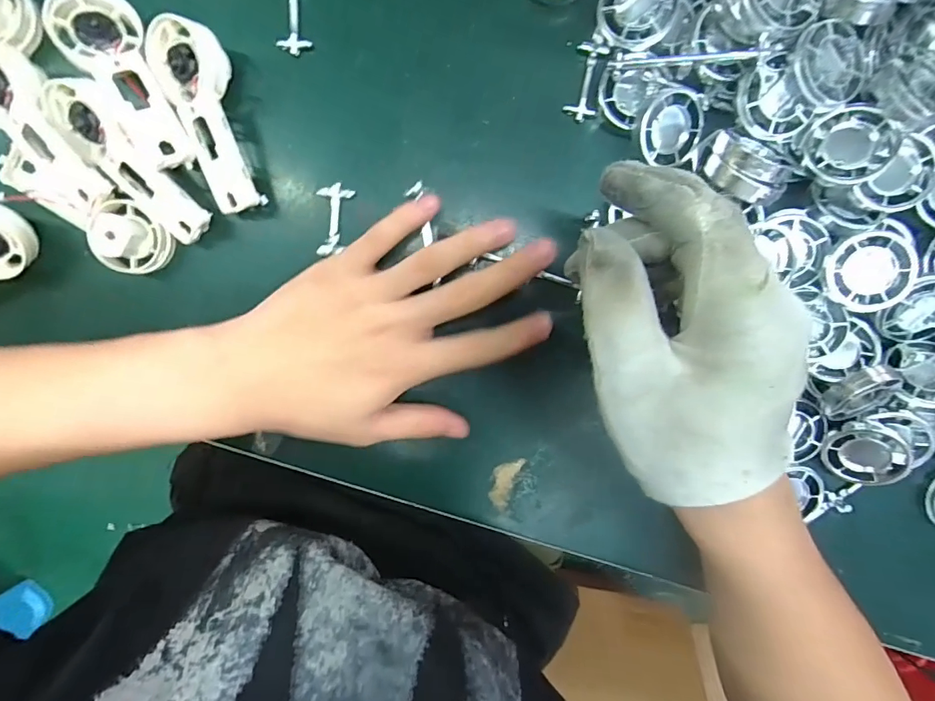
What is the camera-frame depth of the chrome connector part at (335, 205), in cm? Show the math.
Edges: (336, 182), (337, 253)
Physical span parallel to the image plane ≈ 4.0 cm
Span in the image = √((337 − 336)² + (253 − 182)²) = 71 px
Focal length ≈ 470 px
Distance = focal length × physical span ÷ span in the image = 470 × 4.0 ÷ 71 = 26.5 cm
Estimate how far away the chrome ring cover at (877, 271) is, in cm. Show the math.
Edges: (823, 270), (919, 270)
Physical span parallel to the image plane ≈ 4.9 cm
Span in the image = 919 − 823 = 96 px
Distance = focal length × physical span ÷ span in the image = 470 × 4.9 ÷ 96 = 24.0 cm
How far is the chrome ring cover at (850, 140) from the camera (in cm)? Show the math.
Edges: (799, 145), (900, 144)
Physical span parallel to the image plane ≈ 5.1 cm
Span in the image = √((900 − 799)² + (145 − 144)²) = 101 px
Distance = focal length × physical span ÷ span in the image = 470 × 5.1 ÷ 101 = 23.7 cm
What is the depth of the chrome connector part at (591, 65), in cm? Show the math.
Edges: (595, 43), (576, 122)
Physical span parallel to the image plane ≈ 4.4 cm
Span in the image = √((595 − 576)² + (122 − 43)²) = 81 px
Distance = focal length × physical span ÷ span in the image = 470 × 4.4 ÷ 81 = 25.5 cm
